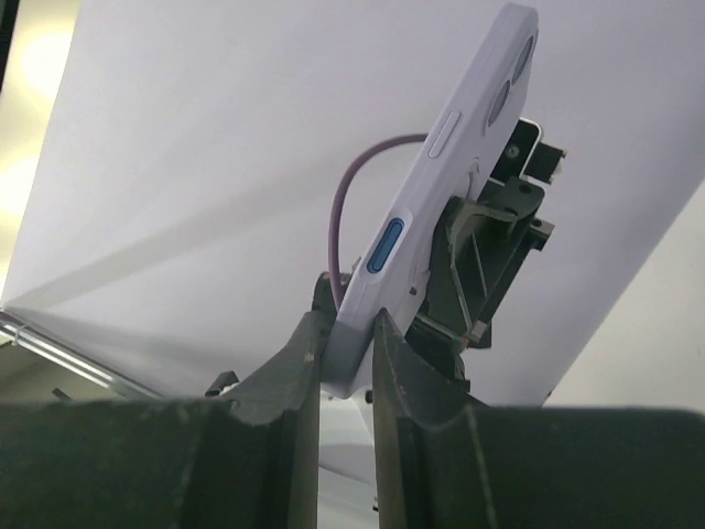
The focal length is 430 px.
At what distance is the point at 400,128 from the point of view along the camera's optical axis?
25.12 inches

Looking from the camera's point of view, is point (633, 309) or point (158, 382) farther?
point (158, 382)

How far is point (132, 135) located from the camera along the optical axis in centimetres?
69.6

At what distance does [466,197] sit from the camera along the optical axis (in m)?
0.181

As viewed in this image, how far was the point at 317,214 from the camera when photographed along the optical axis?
0.687 metres

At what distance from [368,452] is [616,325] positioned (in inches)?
18.03

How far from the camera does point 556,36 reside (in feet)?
1.927

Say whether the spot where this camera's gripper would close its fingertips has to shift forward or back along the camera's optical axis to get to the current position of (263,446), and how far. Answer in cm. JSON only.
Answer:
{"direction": "back", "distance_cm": 10.4}

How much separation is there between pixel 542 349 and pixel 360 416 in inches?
18.70

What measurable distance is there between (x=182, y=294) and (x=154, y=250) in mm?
90

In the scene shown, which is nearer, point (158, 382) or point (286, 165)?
point (286, 165)

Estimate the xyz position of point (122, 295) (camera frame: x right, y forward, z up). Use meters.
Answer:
(-0.423, 0.783, -0.047)

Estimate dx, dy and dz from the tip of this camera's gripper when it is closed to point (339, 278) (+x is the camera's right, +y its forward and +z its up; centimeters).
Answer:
(-0.8, 15.7, 1.2)

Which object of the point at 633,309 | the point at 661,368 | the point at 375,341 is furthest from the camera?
the point at 633,309

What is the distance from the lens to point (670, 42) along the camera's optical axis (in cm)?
57.4

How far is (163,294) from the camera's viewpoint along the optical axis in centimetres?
76.9

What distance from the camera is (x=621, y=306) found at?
57.4 centimetres

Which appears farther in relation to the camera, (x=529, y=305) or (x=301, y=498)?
(x=529, y=305)

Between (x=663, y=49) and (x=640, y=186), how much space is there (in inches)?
7.20

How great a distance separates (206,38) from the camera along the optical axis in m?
0.639

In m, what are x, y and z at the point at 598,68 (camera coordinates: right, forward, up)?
(0.340, 0.591, 0.279)

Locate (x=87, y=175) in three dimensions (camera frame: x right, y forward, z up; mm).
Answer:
(-456, 729, 161)

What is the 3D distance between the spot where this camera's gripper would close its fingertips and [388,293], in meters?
0.019

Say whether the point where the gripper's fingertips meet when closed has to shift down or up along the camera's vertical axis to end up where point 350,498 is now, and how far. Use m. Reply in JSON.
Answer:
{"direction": "down", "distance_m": 0.212}

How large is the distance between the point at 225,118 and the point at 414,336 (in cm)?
51.4

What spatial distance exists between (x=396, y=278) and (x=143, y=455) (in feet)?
0.373

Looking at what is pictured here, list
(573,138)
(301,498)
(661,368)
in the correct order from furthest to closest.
1. (573,138)
2. (661,368)
3. (301,498)
